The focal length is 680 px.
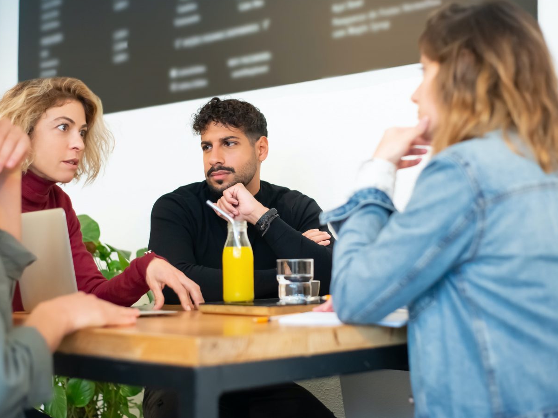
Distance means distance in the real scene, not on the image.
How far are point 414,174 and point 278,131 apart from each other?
648mm

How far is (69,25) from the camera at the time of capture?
11.9 feet

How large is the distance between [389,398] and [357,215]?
1.37 meters

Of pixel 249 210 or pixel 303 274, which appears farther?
pixel 249 210

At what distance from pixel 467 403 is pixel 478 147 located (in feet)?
1.20

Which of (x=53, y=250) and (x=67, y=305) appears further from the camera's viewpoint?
(x=53, y=250)

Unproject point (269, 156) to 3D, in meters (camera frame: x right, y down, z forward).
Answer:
(-0.04, -0.22, 2.85)

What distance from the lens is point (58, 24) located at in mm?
3681

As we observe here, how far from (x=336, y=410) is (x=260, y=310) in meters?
1.47

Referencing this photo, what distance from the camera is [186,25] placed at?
3.16 meters

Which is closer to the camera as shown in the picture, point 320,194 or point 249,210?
point 249,210

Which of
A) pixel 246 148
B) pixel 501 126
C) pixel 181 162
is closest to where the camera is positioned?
pixel 501 126

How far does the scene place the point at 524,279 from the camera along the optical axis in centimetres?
96

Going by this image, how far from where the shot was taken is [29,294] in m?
1.55

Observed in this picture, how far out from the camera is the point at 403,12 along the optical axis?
241 cm

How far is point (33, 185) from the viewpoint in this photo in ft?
6.60

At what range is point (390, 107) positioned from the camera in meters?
2.47

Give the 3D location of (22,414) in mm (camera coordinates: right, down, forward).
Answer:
(-383, 306, 1004)

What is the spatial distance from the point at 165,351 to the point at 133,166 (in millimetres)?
2538

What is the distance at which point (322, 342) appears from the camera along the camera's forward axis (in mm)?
978

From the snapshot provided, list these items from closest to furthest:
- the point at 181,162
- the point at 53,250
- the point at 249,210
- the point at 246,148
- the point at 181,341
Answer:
the point at 181,341 < the point at 53,250 < the point at 249,210 < the point at 246,148 < the point at 181,162

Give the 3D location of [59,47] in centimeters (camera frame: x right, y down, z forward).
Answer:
(-120, -89, 367)

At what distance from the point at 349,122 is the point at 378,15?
0.40 m
